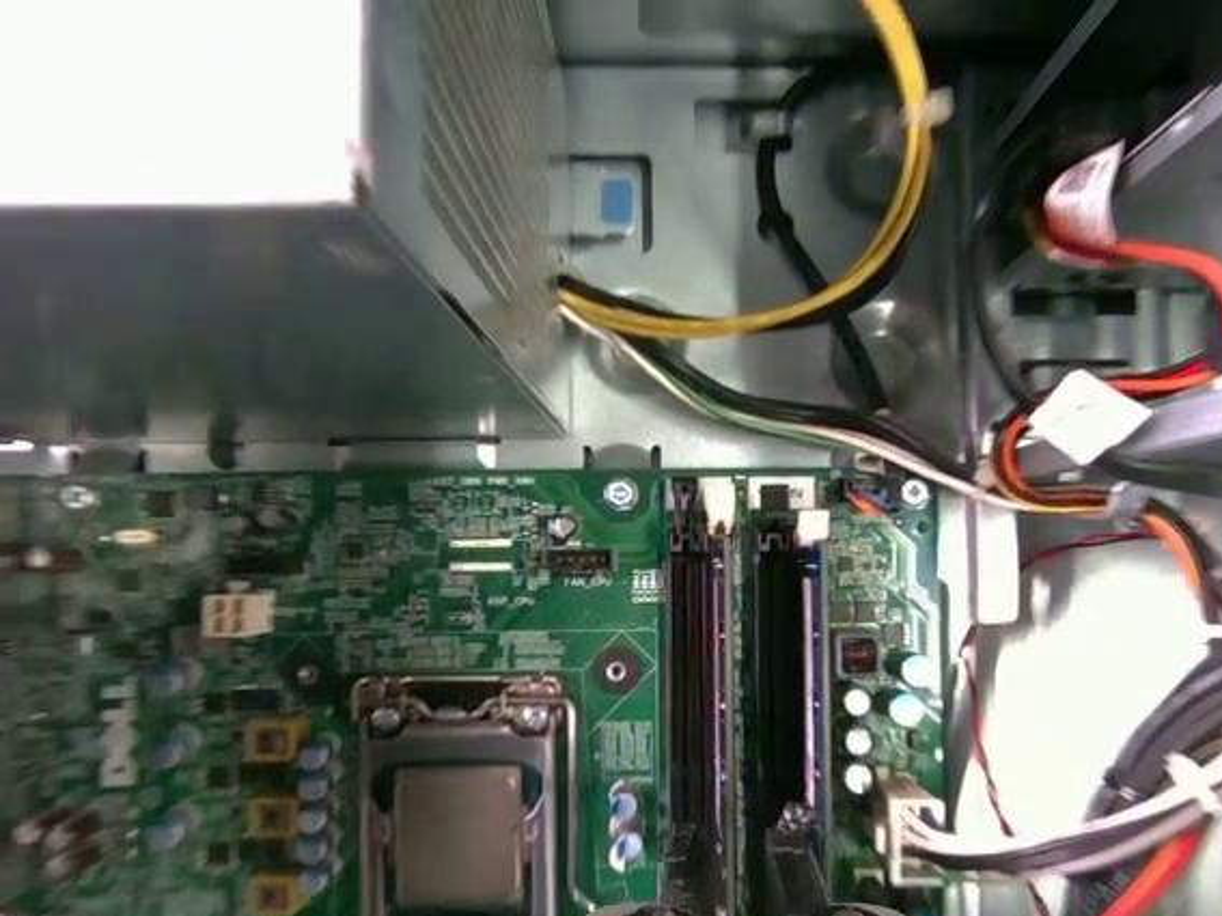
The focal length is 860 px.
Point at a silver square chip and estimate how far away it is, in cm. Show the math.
Pixel: (457, 817)
Opposite edges: (457, 768), (457, 910)
Size in pixels = 910 - 768 = 142 px
True size ≈ 3.4 cm
Distance = focal length * true size / size in pixels = 860 * 3.4 / 142 = 20.6 cm
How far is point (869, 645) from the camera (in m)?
0.206
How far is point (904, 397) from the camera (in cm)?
22.4
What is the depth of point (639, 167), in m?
0.226
